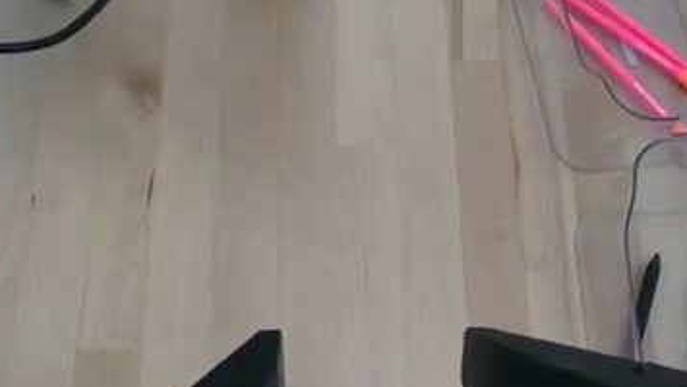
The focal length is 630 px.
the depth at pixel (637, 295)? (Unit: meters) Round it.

0.48 m

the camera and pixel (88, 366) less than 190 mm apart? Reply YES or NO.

NO

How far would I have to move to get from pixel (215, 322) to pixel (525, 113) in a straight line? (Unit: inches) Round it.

12 in

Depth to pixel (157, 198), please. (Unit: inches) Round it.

19 in

